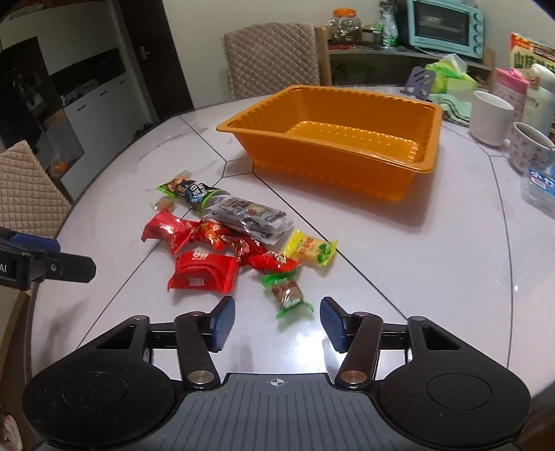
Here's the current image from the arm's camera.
From the camera, how far is the surface at <375, 349>? Reply in plain English.
Answer:
About 2.7 inches.
From the camera, how far is the surface at <275, 29>? Reply in plain English.
Answer:
About 35.2 inches.
From the camera, how far is the surface at <488, 210>? Reply in plain English.
Answer:
About 9.5 inches.
From the camera, how far is the surface at <435, 110>? Reply in plain English.
Answer:
About 11.7 inches.
From the camera, how far is the surface at <153, 49>? Reply in plain English.
Answer:
About 83.9 inches.
From the camera, how far is the surface at <449, 158>? Reply in plain English.
Answer:
About 12.6 inches.
Camera-to-surface at <266, 247> range? Reply in plain English.
Answer:
10.2 inches, roughly.
